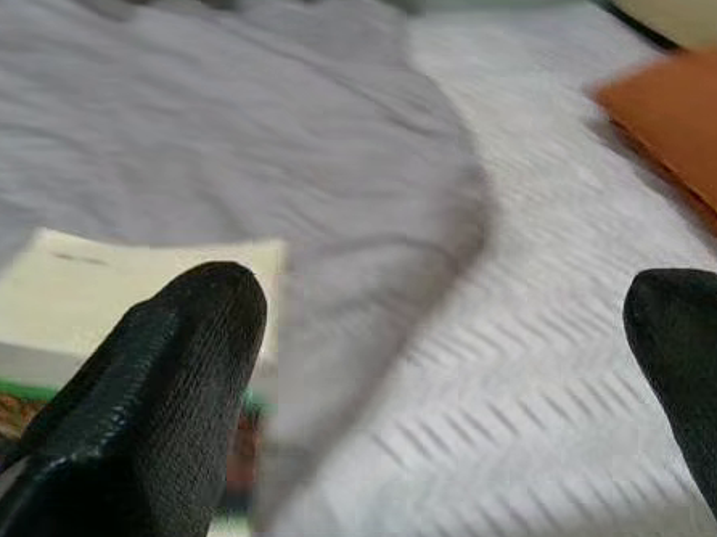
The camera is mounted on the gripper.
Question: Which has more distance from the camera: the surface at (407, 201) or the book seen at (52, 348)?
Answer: the surface at (407, 201)

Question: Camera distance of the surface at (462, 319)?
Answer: 525 millimetres

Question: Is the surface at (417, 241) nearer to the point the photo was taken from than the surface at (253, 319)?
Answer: nope

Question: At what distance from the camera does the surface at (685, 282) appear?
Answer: 87 millimetres

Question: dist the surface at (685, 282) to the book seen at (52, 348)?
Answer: 421 millimetres

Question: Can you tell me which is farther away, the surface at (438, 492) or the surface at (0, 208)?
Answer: the surface at (0, 208)

